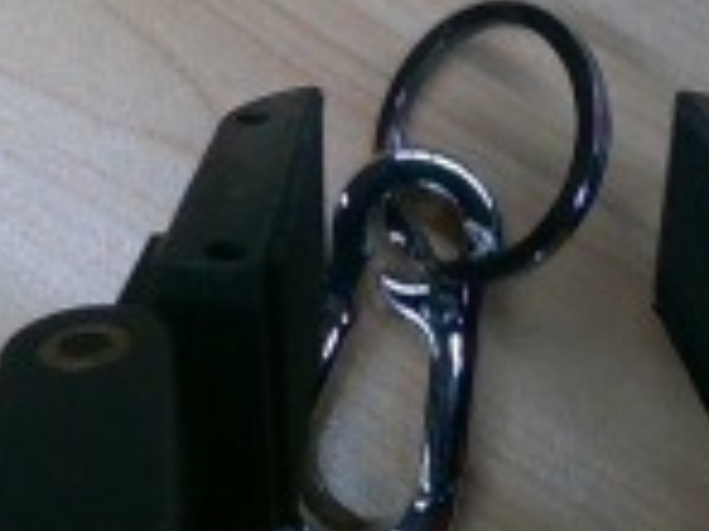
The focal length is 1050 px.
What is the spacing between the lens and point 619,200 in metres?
0.115

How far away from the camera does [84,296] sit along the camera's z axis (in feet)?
0.421

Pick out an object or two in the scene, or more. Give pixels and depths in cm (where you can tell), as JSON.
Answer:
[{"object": "dark ring", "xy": [499, 137]}, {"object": "metal clip", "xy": [388, 383], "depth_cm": 12.1}]

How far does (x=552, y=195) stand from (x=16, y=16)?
0.068 meters

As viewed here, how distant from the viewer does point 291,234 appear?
0.269ft

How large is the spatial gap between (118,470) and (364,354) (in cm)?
6.2

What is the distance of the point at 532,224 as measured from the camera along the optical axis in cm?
11.7

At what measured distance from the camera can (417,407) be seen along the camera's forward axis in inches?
4.76

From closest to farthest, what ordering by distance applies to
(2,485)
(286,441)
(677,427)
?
(2,485), (286,441), (677,427)

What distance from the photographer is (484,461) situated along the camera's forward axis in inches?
4.72

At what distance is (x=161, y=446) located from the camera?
6.3 cm

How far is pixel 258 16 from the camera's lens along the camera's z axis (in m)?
0.122

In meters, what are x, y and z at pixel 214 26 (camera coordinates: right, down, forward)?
(-0.016, -0.028, 0.123)

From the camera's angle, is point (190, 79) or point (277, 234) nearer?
point (277, 234)

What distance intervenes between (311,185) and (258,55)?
0.116ft

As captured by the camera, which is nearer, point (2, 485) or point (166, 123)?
point (2, 485)

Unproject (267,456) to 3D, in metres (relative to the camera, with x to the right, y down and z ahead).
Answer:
(-0.006, 0.014, 0.081)
